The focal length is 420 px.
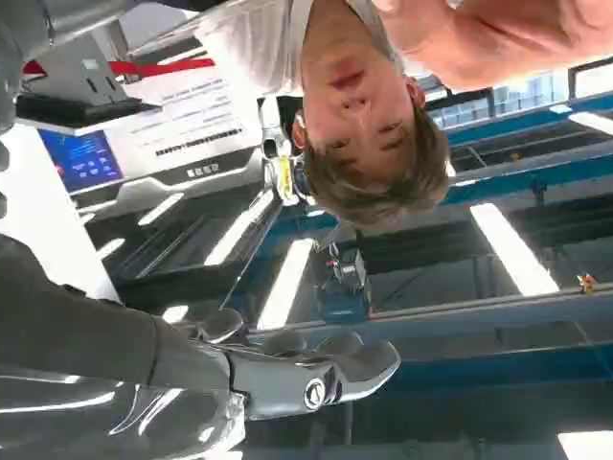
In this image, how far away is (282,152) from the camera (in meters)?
1.91

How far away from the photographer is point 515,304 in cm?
236.5

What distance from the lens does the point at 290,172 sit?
209.6 centimetres

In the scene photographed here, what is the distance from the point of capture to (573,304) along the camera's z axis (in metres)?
2.30

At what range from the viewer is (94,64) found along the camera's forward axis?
1321mm

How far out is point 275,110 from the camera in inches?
72.26

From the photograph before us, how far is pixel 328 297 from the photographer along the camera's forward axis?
2348mm
